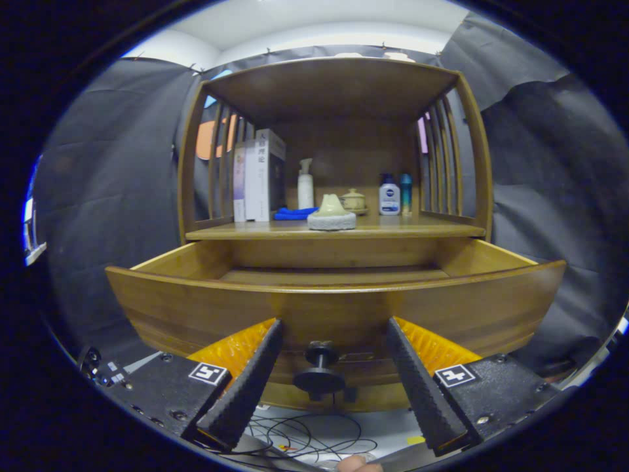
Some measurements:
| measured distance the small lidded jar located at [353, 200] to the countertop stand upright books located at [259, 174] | 261 millimetres |
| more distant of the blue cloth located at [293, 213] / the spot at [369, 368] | the blue cloth located at [293, 213] |
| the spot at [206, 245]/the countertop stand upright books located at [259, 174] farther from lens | the countertop stand upright books located at [259, 174] |
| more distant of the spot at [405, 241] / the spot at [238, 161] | the spot at [238, 161] |
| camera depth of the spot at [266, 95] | 412 millimetres |
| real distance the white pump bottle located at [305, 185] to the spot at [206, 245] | 345 millimetres |
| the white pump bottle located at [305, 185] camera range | 598 millimetres |
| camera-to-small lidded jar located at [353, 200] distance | 557 millimetres |
